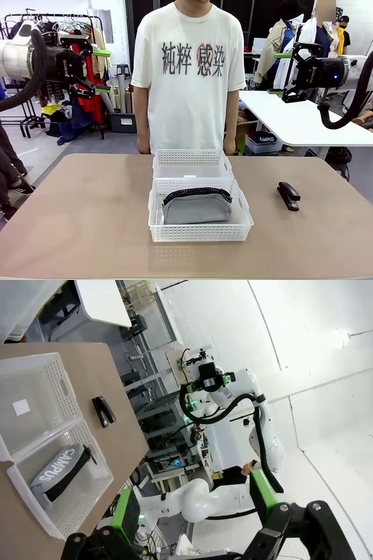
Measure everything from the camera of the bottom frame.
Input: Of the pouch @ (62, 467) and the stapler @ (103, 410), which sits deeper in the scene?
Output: The stapler
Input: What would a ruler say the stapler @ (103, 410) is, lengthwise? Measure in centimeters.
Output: 10.6 cm
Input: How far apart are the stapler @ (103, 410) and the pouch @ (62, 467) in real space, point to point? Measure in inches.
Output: 11.7 in
